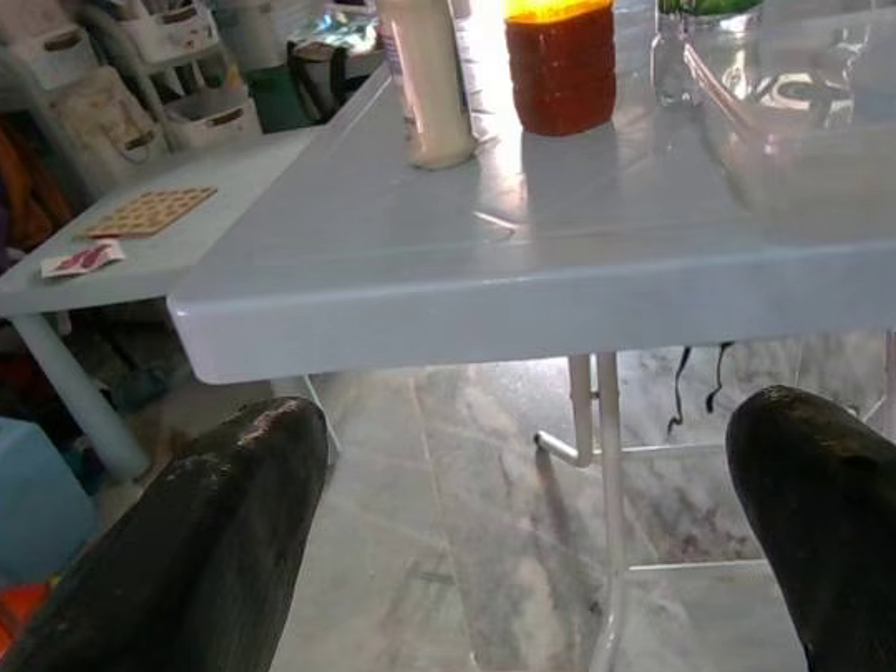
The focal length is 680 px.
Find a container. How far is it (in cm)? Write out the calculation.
Location: (561, 40)
Edges: (511, 69), (614, 64)
Apparent size = sqrt((614 - 511)^2 + (69 - 64)^2) = 103 px
Physical size ≈ 6.4 cm
Distance = focal length * physical size / apparent size = 680 * 6.4 / 103 = 42.3 cm
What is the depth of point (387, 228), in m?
0.355
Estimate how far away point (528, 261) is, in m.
0.297
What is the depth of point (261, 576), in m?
0.075
